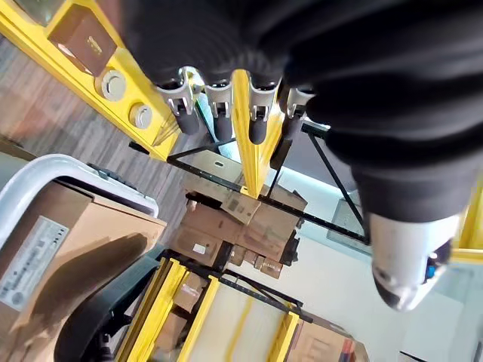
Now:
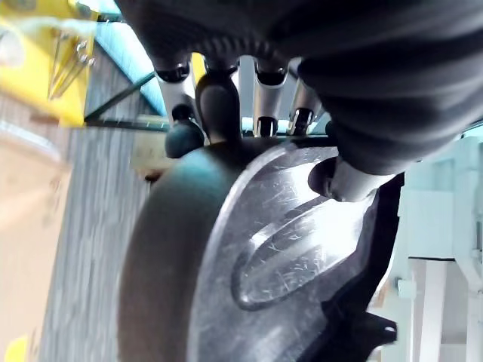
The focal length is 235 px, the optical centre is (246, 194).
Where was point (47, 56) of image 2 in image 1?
[162, 117]
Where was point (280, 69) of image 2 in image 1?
on the gripper
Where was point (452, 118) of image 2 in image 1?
on the gripper
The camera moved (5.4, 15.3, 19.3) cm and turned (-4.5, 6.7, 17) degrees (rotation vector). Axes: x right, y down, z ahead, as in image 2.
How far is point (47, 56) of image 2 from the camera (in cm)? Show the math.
In image 1: (162, 117)
Lens distortion: small
Without the rotation = (162, 117) rotated by (4.5, -6.7, -17) degrees = (103, 126)
Shift in y = 126 - 56 = 70 px
Pixels from centre = 126 - 194 = -68 px
Depth = (focal length * move down - pixels from centre * move ahead) / shift = (235 * 15.3 - (-68) * 19.3) / 70 = (3595.5 - (-1312.4)) / 70 = 4907.9 / 70 = 70.1 cm
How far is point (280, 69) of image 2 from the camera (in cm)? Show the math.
In image 1: it moves with the camera, so can't triangulate
Estimated depth: about 11.4 cm
